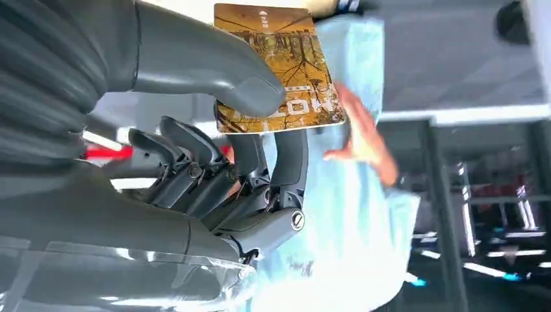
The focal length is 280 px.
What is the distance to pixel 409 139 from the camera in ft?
13.54

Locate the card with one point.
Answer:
(279,68)
